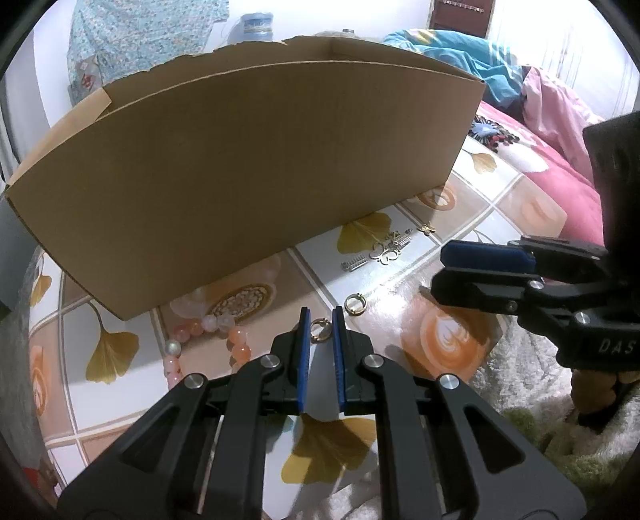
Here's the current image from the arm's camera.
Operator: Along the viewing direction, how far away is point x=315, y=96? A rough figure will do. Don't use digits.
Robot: Eighty-four millimetres.
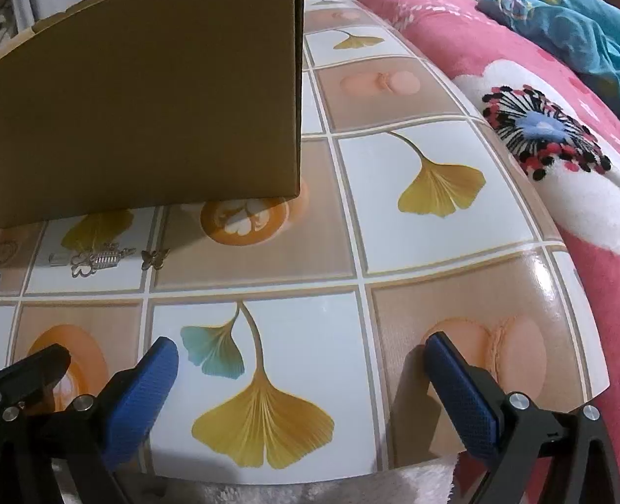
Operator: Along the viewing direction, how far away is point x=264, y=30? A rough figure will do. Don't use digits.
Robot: Seventy-seven millimetres.
